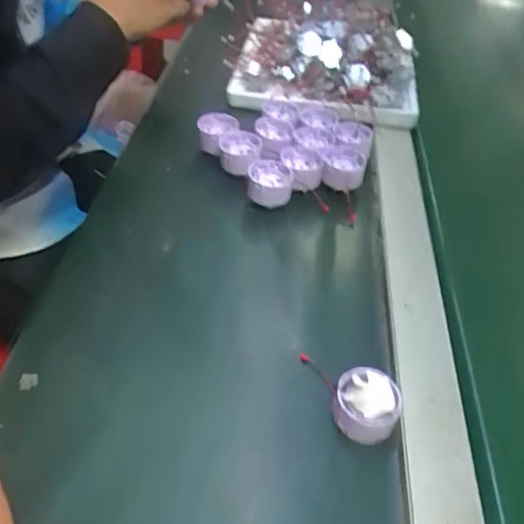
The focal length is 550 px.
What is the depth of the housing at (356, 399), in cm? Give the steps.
Edges: (305, 353), (353, 441)
Real size ≈ 7.6 cm
Size in pixels = sqrt((353 - 305)^2 + (441 - 353)^2) = 100 px
Depth = focal length * real size / size in pixels = 550 * 7.6 / 100 = 41.8 cm
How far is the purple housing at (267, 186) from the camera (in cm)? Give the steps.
Edges: (270, 159), (270, 209)
Real size ≈ 5.3 cm
Size in pixels = 209 - 159 = 50 px
Depth = focal length * real size / size in pixels = 550 * 5.3 / 50 = 58.3 cm
